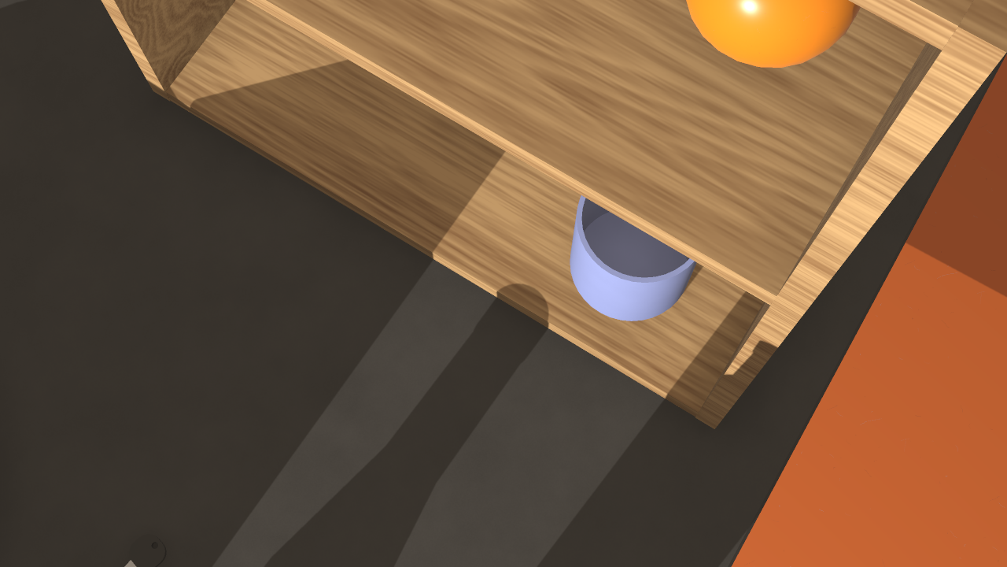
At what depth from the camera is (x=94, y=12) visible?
0.91 metres

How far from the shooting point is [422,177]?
864 mm

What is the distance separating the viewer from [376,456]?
2.709ft

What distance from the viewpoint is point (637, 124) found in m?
0.61

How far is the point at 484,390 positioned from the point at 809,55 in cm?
33.5

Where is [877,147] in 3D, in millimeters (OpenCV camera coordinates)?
(117, -42, 427)

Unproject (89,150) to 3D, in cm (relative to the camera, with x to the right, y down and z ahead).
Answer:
(-26.8, -8.6, 88.4)

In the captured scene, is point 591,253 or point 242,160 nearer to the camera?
point 591,253

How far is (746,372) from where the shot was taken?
2.294 ft

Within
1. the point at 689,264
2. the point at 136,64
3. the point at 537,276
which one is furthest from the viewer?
the point at 136,64

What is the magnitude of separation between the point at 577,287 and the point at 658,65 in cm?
24.5

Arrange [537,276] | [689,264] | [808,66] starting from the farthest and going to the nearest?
[537,276], [689,264], [808,66]

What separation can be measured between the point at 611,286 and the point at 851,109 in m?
0.21

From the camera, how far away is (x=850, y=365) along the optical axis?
5.831 ft

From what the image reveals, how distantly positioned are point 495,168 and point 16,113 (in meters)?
0.32

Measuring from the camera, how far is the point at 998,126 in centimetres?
187.6

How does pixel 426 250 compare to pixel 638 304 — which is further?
pixel 426 250

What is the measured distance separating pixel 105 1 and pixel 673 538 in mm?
454

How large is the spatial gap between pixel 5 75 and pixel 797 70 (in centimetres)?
54.2

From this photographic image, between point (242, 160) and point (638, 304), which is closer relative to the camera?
point (638, 304)

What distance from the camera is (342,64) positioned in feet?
2.91

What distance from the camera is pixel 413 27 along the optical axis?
0.62 m

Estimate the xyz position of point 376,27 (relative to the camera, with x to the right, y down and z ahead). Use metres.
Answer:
(-0.058, -0.117, 0.623)
